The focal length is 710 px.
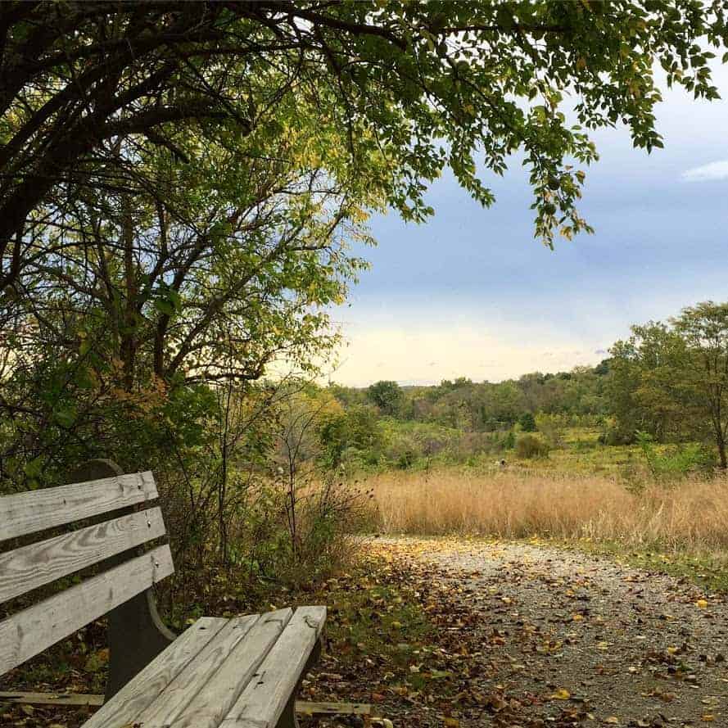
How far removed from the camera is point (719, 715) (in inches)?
145

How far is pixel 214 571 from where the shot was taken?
563cm

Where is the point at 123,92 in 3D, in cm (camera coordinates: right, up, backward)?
(-148, 167, -439)

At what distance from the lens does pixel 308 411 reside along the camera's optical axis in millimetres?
6891

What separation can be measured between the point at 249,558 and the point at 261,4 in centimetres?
428

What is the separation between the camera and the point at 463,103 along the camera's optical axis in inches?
178

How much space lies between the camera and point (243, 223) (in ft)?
25.0

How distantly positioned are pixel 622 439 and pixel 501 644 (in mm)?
30656

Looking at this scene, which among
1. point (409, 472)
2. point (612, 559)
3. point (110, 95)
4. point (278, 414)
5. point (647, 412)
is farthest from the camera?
point (647, 412)

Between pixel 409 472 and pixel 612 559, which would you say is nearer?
pixel 612 559

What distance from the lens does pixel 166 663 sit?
227 centimetres

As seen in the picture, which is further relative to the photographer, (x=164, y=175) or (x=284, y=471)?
(x=284, y=471)

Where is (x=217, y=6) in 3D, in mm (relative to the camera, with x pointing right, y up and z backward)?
(-822, 2003, -3998)

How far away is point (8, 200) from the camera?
3.93 m

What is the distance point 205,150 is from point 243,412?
2.40 metres

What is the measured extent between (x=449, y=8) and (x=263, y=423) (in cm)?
350

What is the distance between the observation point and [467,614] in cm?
573

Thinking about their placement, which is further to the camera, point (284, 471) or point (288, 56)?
point (284, 471)

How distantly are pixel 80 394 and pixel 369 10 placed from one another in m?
3.00

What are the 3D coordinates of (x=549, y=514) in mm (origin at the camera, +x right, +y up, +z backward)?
(2716, -2202, -10414)

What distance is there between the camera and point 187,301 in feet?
22.7

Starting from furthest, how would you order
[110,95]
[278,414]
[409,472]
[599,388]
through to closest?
[599,388]
[409,472]
[278,414]
[110,95]

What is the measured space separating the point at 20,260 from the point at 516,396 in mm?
40699
